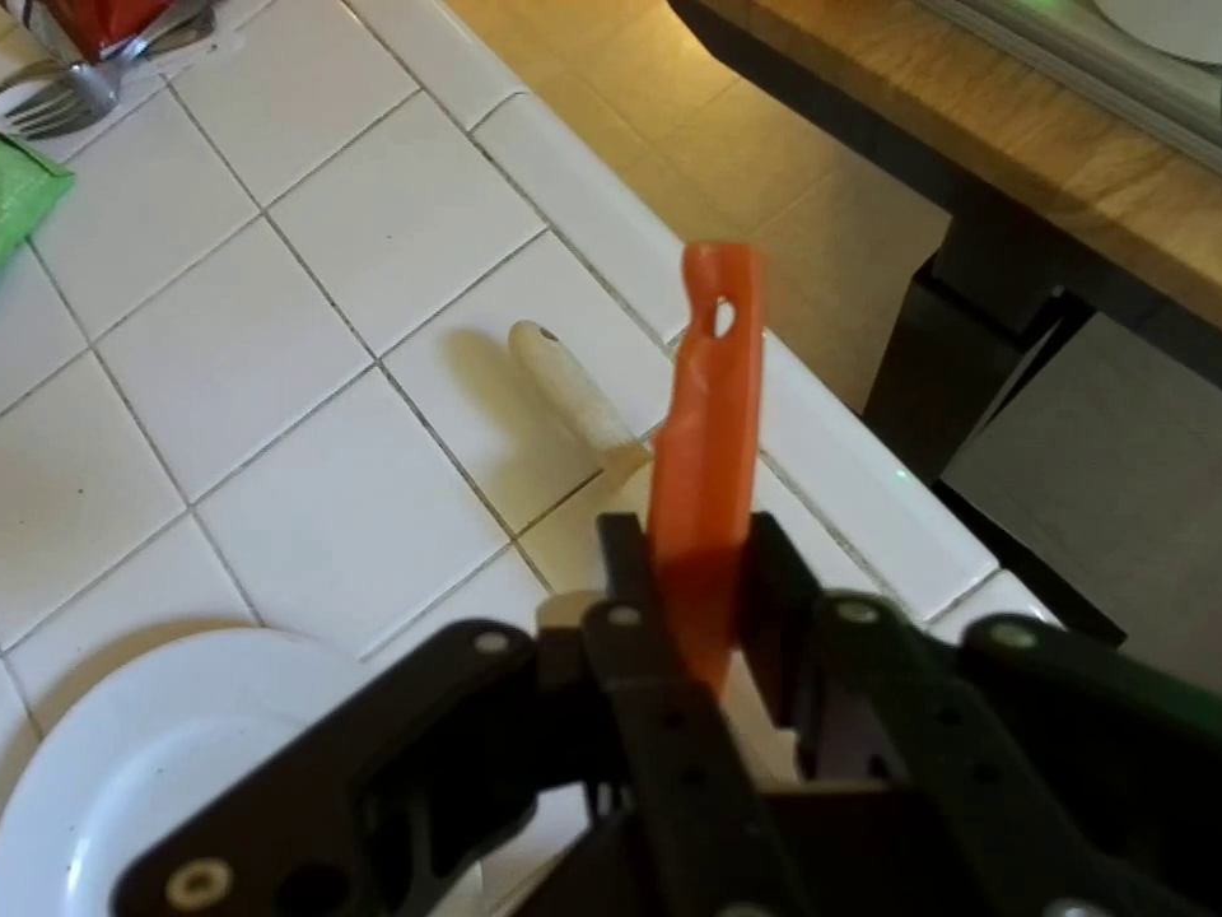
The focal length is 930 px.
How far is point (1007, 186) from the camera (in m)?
0.54
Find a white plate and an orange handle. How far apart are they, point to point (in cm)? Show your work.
White plate: pixel (206, 702), depth ~ 39.3 cm
Orange handle: pixel (710, 431), depth ~ 15.8 cm
Difference across the image ~ 19.6 cm
Depth difference = 39.3 - 15.8 = 23.5 cm
Straight-line distance = sqrt(difference across the image**2 + depth difference**2) = sqrt(19.6**2 + 23.5**2) = 30.6 cm
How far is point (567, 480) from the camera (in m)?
0.40
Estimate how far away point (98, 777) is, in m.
0.39
